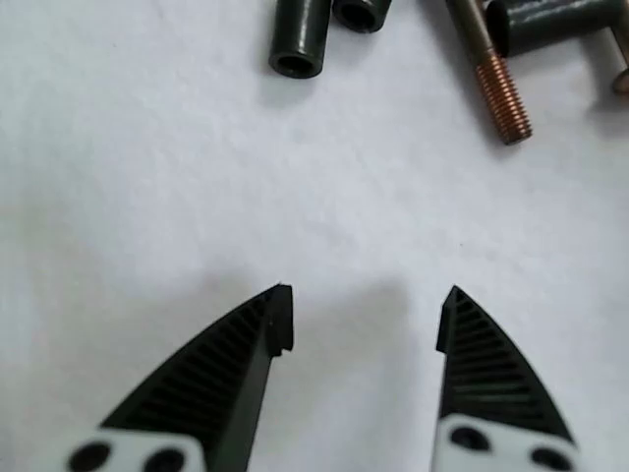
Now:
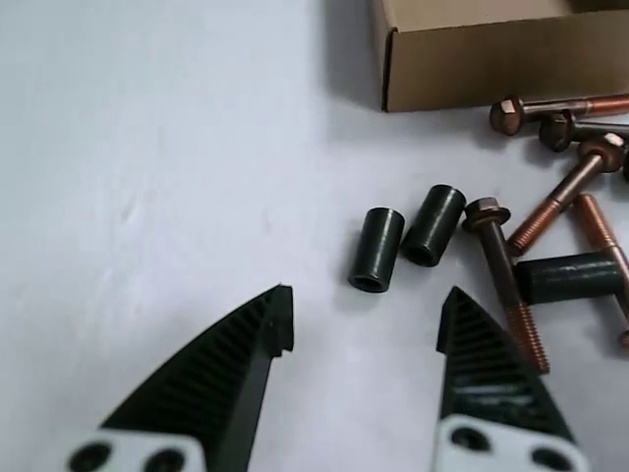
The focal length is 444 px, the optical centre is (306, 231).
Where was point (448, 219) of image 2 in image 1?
out of view
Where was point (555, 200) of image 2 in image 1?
out of view
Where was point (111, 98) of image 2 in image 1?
out of view
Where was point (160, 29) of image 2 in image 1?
out of view
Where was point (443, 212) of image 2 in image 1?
out of view
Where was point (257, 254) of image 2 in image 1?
[150, 52]
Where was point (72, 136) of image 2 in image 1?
out of view
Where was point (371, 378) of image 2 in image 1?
[314, 182]
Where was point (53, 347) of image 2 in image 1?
out of view
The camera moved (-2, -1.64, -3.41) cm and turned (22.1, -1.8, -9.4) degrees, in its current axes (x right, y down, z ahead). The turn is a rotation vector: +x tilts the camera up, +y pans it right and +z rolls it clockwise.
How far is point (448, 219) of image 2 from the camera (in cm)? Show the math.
Same point in image 1: out of view, so can't triangulate
Estimated depth ≈ 18.4 cm
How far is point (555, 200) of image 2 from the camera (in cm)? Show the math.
Same point in image 1: out of view, so can't triangulate
Estimated depth ≈ 19.2 cm
